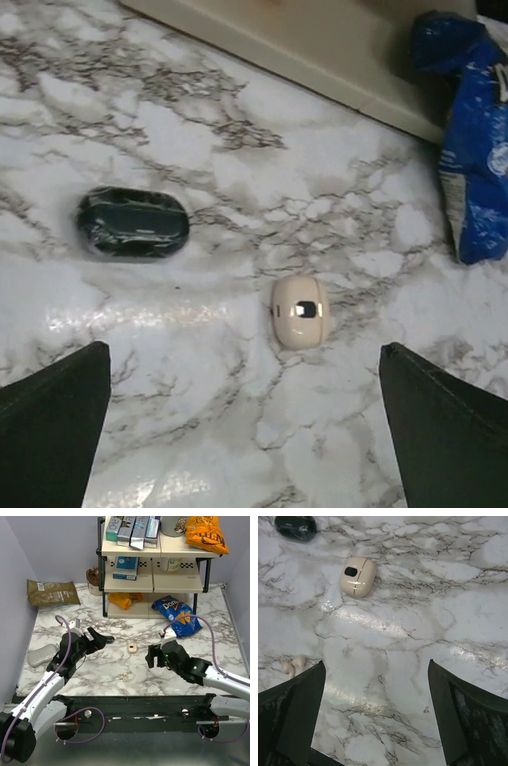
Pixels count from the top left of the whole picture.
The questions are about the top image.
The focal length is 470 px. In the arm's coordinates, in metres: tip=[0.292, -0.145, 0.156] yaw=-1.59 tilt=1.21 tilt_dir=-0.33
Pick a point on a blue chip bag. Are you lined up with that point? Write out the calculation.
Blue chip bag: at (484, 132)
Where the gripper would land, going straight down: (90, 372)
Error right in the picture ≈ 0.308 m
Error up in the picture ≈ 0.221 m
Picture right, in the arm's axes = (cos(yaw), sin(yaw)) = (cos(-1.59), sin(-1.59)) = (-0.019, -1.000)
Picture up, in the arm's axes = (-sin(yaw), cos(yaw)) = (1.000, -0.019)
Move = error right × picture right + error up × picture up = 0.308 × (-0.019, -1.000) + 0.221 × (1.000, -0.019) = (0.215, -0.312) m
New position = tip + move = (0.292, -0.145) + (0.215, -0.312) = (0.507, -0.457) m
Length of the move = √(0.215² + (-0.312)²) = 0.379 m
Lined up (within 0.02 m)? 0.379 ≥ 0.02, so no
